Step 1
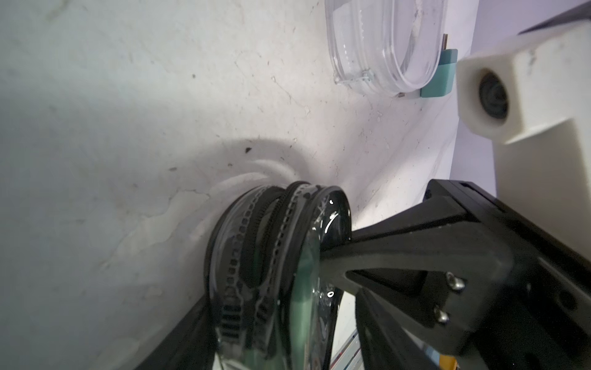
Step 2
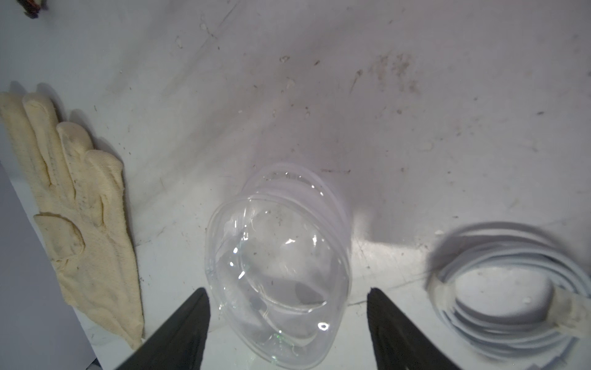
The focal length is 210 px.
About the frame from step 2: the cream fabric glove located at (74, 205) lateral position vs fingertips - 20.4 cm to the left.
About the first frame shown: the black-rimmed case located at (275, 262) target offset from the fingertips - 0.6 cm to the left; 3.0 cm up; 0.8 cm back.
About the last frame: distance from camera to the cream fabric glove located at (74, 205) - 19.6 cm.
